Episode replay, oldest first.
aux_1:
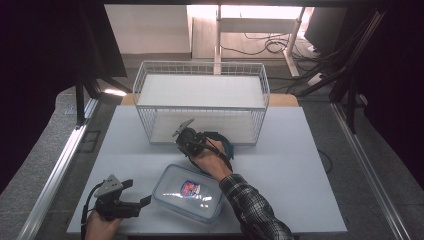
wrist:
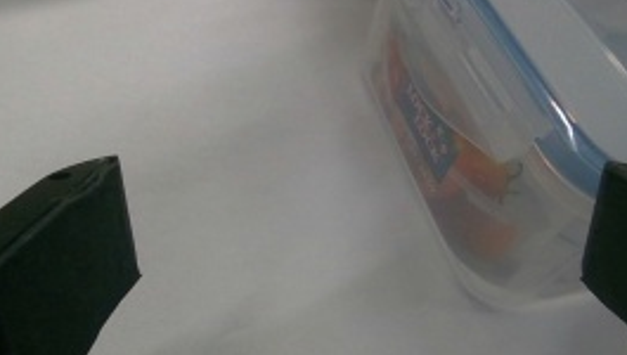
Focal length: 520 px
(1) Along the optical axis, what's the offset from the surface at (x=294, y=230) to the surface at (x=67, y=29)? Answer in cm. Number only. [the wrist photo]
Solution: 3.5
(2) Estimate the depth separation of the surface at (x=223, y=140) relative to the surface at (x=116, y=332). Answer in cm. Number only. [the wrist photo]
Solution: 4.2
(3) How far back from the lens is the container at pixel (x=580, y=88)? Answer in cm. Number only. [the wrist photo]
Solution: 11.0
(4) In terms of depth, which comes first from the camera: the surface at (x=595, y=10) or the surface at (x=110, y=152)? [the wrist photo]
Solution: surface at (x=595, y=10)
